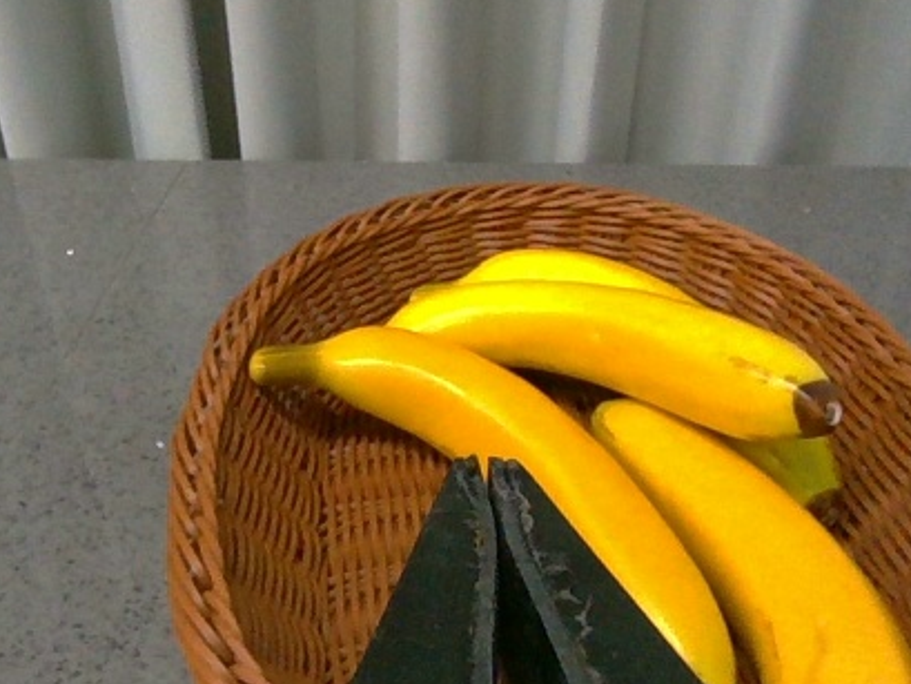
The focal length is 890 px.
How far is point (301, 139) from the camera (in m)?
0.648
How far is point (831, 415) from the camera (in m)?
0.264
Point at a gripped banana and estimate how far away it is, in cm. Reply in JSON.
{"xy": [696, 359], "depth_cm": 29.8}
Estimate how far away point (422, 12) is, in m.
0.588
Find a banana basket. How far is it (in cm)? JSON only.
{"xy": [299, 497], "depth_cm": 32.1}
